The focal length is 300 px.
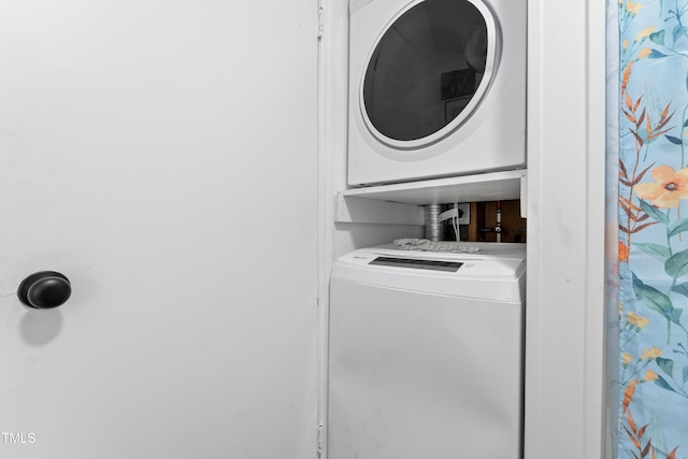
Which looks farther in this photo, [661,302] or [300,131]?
[300,131]

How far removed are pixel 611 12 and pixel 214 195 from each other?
0.97 meters

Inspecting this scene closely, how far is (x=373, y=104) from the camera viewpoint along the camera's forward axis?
1.09 m

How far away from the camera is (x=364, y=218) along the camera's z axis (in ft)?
3.99

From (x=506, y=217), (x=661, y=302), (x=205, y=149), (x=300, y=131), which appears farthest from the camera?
(x=506, y=217)

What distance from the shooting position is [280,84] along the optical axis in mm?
976

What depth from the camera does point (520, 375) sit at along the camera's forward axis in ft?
2.33

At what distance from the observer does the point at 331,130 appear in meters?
1.13

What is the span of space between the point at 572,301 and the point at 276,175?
832mm

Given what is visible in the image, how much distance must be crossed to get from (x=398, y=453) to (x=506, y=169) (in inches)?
34.3

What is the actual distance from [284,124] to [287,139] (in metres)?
0.05

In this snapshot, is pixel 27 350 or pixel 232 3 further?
pixel 232 3

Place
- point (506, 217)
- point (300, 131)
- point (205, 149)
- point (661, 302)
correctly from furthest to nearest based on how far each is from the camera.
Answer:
point (506, 217) > point (300, 131) > point (205, 149) > point (661, 302)

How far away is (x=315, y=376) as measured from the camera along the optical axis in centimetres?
111

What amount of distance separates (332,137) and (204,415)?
0.96 metres

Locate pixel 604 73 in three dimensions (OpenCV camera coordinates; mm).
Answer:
(517, -309, 604)

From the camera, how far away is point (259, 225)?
3.05 feet

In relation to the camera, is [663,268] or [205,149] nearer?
[663,268]

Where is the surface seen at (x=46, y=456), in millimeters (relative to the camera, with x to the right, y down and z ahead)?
(-578, 441, 592)

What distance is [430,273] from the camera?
0.86m

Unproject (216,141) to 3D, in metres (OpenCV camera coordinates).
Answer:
(-0.35, -0.24, 0.84)

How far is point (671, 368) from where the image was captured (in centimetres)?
55

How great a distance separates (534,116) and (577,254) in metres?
0.31
